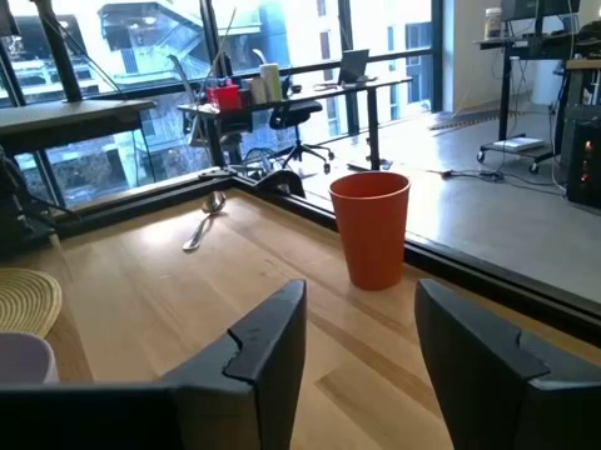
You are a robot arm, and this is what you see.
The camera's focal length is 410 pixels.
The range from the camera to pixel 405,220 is 15 in.
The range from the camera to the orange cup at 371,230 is 15 in.
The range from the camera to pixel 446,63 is 201 in.
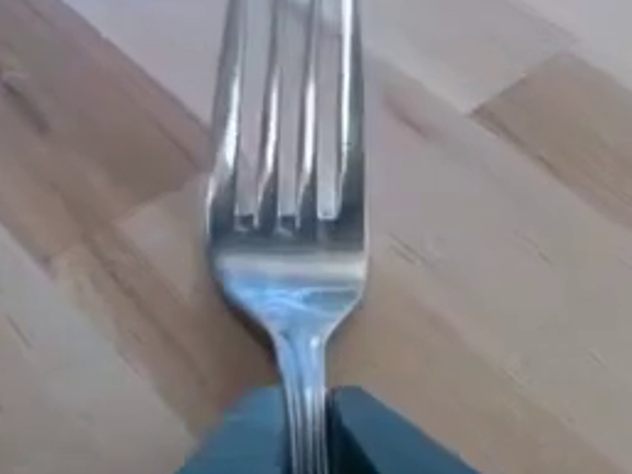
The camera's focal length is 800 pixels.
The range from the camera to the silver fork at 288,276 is 5 in.
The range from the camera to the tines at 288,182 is 5 in.
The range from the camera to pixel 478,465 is 4 in.
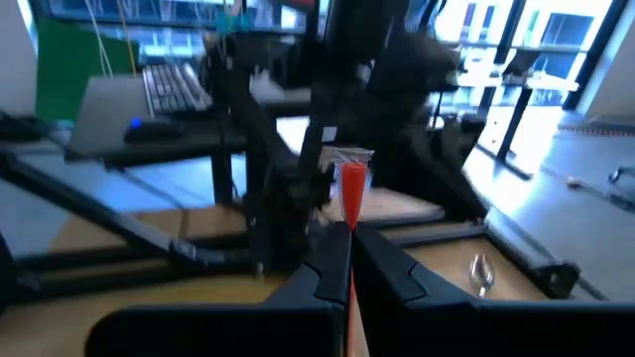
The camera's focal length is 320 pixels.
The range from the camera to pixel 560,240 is 79 in.
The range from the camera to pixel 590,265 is 72 in.
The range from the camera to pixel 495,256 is 22 in.
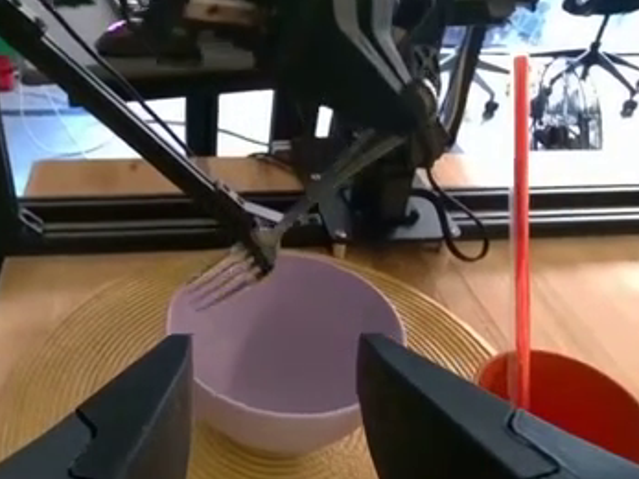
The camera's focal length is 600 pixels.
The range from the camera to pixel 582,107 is 115 in.
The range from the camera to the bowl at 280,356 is 17 in.
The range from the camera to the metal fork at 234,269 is 16 in.
